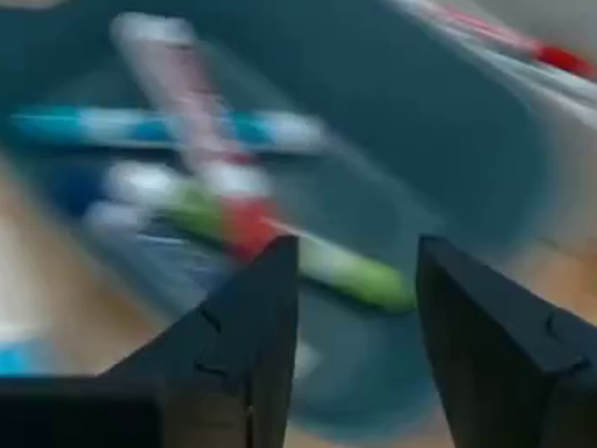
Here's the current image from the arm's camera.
The teal tray at x=436, y=162 is located 159 millimeters from the end effector's fingertips.
The side-to-side move that centers the gripper on the blue marker at x=280, y=132 is 24 millimeters left.
To be level with the blue marker at x=280, y=132, the gripper must still advance 157 millimeters.
